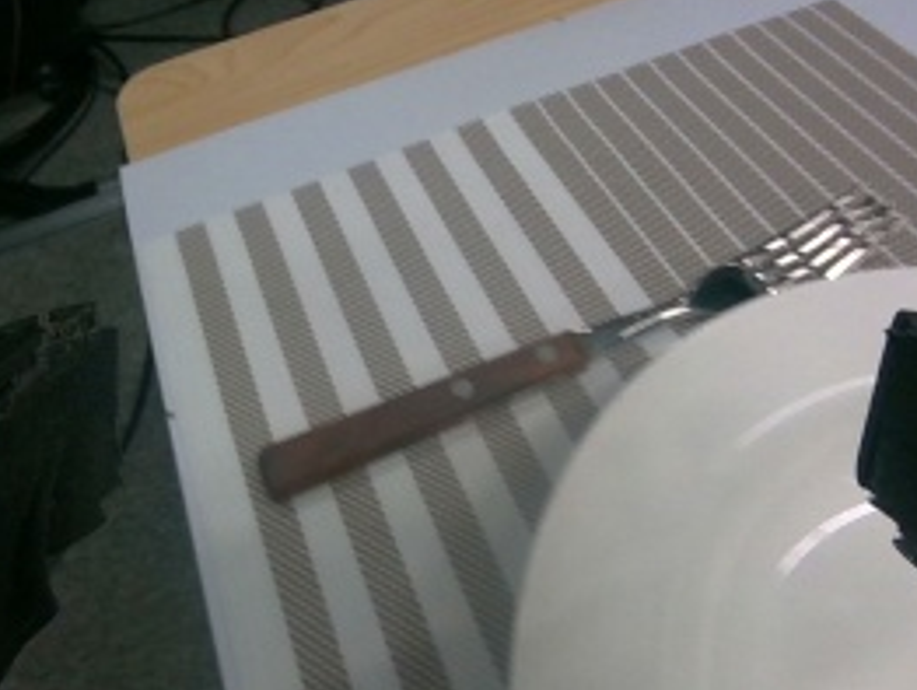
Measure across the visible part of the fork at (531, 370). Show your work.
Physical size ~ 21.6 cm
Opposite edges: (266, 486), (892, 213)
Apparent size = sqrt((892 - 266)**2 + (486 - 213)**2) = 683 px
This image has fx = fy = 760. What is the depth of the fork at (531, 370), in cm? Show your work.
Distance = focal length * physical size / apparent size = 760 * 21.6 / 683 = 24.0 cm
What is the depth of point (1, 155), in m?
1.24
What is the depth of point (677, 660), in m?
0.16
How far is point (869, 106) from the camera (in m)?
0.28
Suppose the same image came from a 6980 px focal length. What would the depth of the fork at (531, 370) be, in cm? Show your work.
Distance = focal length * physical size / apparent size = 6980 * 21.6 / 683 = 220.7 cm
